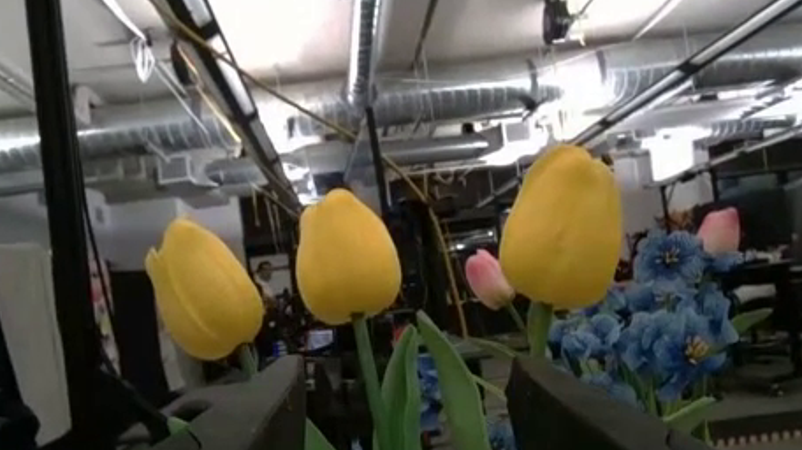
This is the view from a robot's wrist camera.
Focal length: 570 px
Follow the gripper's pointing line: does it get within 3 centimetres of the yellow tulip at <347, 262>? Yes.
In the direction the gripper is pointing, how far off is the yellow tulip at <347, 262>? 9 centimetres.
